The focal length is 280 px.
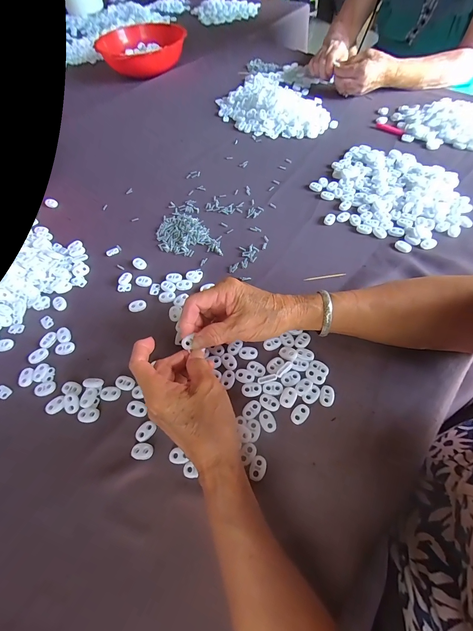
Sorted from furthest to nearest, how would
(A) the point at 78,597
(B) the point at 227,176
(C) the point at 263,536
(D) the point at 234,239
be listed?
(B) the point at 227,176 > (D) the point at 234,239 > (A) the point at 78,597 > (C) the point at 263,536

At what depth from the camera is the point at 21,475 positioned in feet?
0.942

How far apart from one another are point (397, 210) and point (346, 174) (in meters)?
0.112

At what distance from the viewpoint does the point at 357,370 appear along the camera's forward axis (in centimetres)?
32.3

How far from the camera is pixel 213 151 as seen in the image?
56.0 centimetres

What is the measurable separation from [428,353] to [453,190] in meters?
0.318

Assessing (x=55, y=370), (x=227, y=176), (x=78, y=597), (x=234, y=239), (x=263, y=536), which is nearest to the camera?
(x=263, y=536)

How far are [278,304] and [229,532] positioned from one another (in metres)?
0.200

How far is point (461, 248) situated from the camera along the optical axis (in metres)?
0.411

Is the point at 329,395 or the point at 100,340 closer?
the point at 329,395

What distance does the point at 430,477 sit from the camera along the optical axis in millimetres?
295

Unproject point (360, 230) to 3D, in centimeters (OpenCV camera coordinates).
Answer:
(19.3, -13.3, 43.6)

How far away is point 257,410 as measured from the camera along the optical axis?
30.4 centimetres

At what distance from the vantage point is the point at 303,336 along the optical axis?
34.4 centimetres

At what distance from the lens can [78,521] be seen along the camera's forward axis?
0.265 m

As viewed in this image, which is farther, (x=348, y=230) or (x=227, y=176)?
(x=227, y=176)

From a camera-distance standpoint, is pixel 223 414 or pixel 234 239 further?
pixel 234 239

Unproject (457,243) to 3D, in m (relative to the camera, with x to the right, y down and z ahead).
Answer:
(0.328, -0.106, 0.415)

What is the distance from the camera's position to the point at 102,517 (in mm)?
265

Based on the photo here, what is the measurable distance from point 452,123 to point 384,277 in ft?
1.346

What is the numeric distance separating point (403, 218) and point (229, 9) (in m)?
1.119

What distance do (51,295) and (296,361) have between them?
1.135 feet

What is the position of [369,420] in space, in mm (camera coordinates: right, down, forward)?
(142, 112, 299)
